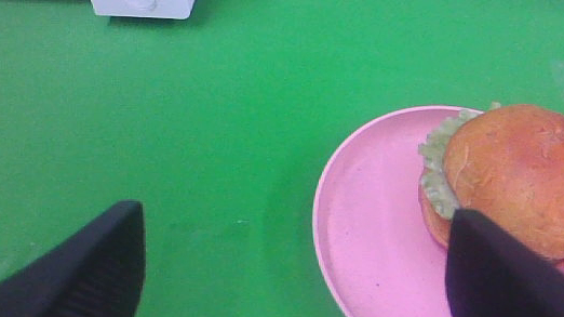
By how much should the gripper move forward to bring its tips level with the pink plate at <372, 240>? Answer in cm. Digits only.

21.8

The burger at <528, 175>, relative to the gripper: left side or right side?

right

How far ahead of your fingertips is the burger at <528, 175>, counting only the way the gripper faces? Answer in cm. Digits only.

17.2

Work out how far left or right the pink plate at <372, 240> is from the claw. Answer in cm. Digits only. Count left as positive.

-5.4

